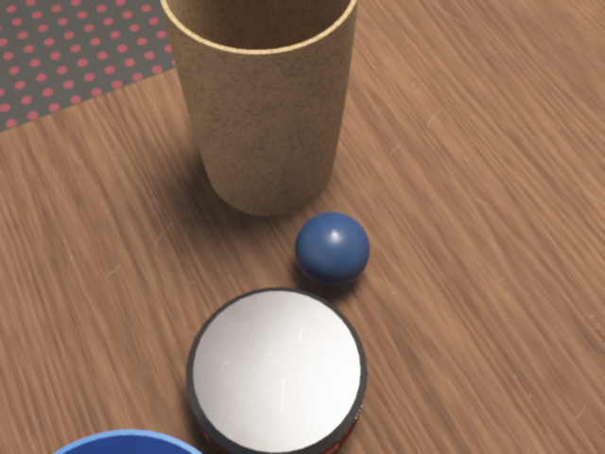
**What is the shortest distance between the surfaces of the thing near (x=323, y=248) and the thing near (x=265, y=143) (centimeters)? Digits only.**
1.9

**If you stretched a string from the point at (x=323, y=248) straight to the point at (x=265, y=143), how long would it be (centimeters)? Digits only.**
6.0

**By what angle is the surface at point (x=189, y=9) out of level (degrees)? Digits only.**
89

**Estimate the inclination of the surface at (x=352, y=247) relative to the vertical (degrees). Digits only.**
53

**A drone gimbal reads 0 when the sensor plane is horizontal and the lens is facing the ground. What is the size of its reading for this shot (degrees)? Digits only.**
30

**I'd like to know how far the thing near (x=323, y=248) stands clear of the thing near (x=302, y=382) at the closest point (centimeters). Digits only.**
1.2

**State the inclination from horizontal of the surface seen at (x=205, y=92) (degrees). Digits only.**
89

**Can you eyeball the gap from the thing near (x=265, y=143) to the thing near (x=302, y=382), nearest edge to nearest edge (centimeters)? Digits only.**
5.7

